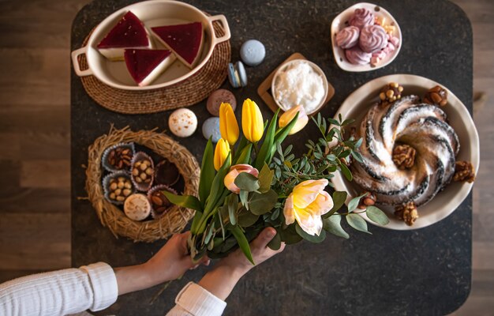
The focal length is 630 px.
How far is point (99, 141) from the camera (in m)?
1.177
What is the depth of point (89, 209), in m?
1.194
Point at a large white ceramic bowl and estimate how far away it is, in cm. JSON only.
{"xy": [454, 120], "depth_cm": 116.7}
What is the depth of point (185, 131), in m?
1.172
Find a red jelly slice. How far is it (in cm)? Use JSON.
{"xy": [126, 34], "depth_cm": 116.2}
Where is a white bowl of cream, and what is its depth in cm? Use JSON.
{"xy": [300, 86], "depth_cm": 114.9}
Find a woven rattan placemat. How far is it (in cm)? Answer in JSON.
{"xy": [167, 93], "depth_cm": 118.8}
